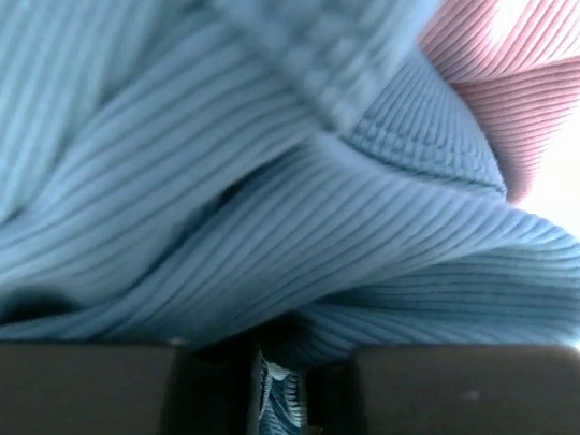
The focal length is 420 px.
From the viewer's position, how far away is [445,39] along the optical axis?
11.3 centimetres

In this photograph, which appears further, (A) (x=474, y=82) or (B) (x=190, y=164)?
(A) (x=474, y=82)

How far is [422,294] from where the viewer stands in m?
0.079

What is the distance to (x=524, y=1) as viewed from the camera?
11.3cm

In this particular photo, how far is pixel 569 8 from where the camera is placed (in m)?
0.114

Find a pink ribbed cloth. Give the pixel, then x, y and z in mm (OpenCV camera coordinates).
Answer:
(528,49), at (69, -48, 119)

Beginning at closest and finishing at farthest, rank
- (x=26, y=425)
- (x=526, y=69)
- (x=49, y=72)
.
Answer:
1. (x=26, y=425)
2. (x=49, y=72)
3. (x=526, y=69)

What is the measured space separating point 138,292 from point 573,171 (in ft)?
0.778

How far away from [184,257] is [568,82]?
0.127 m

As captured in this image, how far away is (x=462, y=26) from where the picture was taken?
0.112 metres

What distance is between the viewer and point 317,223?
64mm

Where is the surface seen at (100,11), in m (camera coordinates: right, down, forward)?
(-0.024, -0.026, 0.052)

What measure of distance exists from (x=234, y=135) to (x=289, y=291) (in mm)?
25

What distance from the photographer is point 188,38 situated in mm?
53

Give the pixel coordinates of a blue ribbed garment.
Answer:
[266,162]

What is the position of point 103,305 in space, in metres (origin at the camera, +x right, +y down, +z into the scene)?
(-0.028, 0.013, 0.062)

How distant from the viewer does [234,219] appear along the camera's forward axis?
0.061 meters

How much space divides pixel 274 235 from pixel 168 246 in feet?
0.051

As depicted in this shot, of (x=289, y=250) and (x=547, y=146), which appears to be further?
(x=547, y=146)
